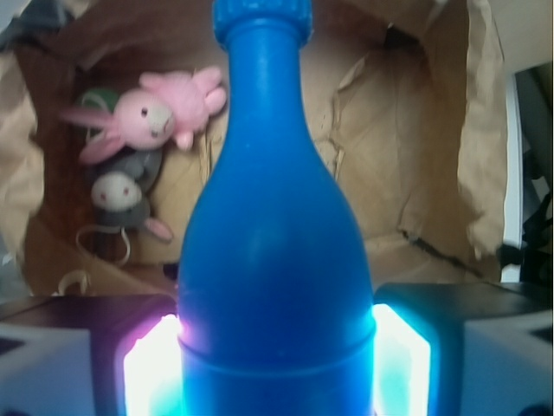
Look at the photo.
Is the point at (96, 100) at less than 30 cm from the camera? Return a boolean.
true
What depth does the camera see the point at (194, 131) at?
It's 20.3 cm away.
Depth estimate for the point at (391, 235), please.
Roughly 22.8 cm.
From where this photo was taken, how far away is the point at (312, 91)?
Somewhere near 21.8 cm.
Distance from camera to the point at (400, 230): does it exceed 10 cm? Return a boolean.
true
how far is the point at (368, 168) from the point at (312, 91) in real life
Around 7.5 cm.
